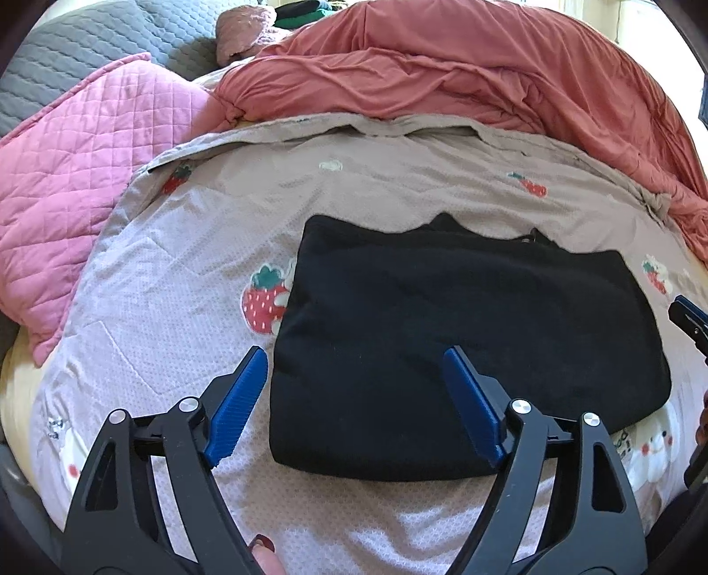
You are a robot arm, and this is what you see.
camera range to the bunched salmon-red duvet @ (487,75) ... 14.7 inches
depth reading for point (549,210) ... 12.3 inches
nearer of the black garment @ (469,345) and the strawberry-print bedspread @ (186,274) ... the black garment
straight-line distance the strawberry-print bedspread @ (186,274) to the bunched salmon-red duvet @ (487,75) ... 24.1 inches
